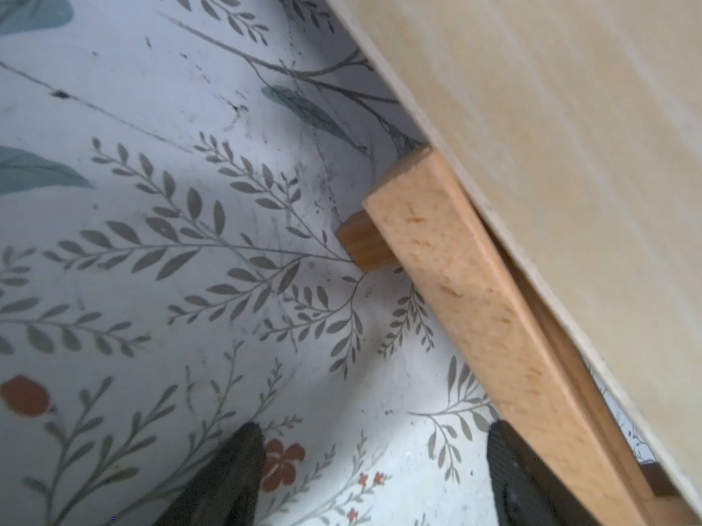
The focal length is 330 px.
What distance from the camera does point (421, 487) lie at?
130 mm

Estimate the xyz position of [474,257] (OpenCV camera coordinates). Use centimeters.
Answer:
(2.8, -0.1, 7.3)

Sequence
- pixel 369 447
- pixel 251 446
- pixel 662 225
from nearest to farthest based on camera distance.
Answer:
1. pixel 662 225
2. pixel 251 446
3. pixel 369 447

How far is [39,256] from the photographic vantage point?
0.082 metres

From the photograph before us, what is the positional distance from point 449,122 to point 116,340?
9.4 cm

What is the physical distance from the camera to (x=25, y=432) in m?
0.079

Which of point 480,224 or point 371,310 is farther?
point 371,310

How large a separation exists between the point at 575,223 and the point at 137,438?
4.45 inches

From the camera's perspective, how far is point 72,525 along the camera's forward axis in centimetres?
8.1

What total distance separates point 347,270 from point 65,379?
8.0 centimetres

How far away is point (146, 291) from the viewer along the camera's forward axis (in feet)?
0.302

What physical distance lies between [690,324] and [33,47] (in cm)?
16.4

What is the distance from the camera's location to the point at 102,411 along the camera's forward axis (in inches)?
3.36

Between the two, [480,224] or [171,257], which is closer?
[480,224]

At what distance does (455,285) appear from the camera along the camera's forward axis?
77 millimetres

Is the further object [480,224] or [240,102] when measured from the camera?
[240,102]

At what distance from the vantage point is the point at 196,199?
0.100 metres

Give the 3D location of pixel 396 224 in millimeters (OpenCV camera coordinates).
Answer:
(11, -9, 77)

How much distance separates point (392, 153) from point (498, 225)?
77mm

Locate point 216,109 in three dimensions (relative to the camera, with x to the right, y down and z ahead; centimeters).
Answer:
(-4.2, -4.5, 10.6)

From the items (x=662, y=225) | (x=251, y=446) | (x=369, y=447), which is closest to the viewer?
(x=662, y=225)

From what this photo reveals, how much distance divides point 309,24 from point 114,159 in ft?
0.273

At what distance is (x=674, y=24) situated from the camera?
4.8 cm
